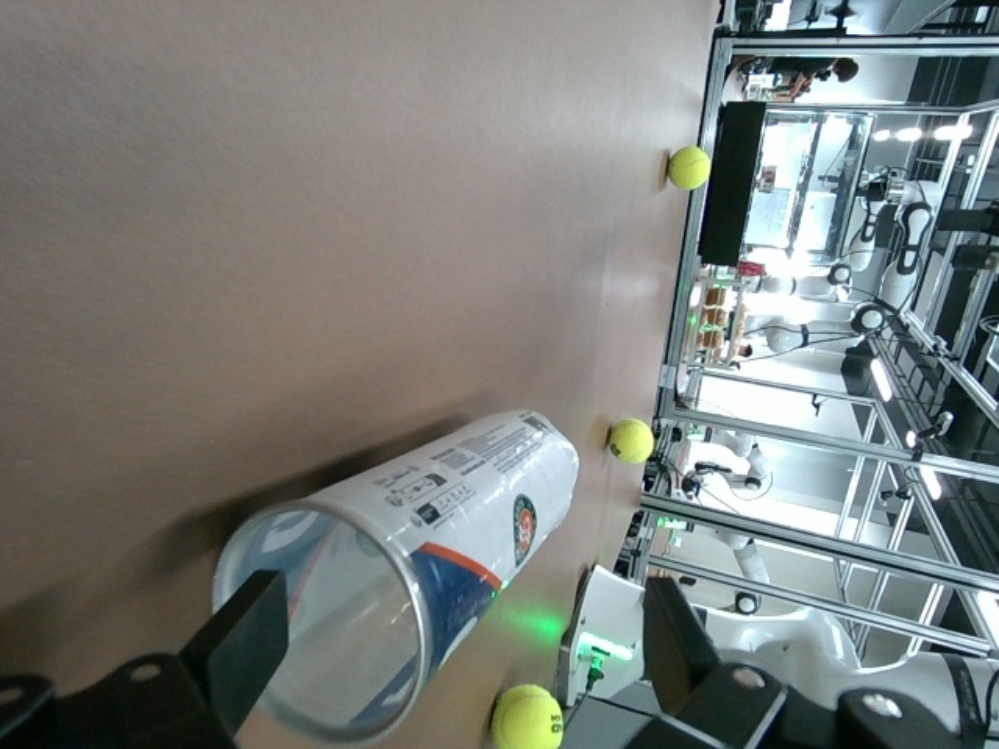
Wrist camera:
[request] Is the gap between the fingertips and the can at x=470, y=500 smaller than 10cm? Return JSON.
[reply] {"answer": true}
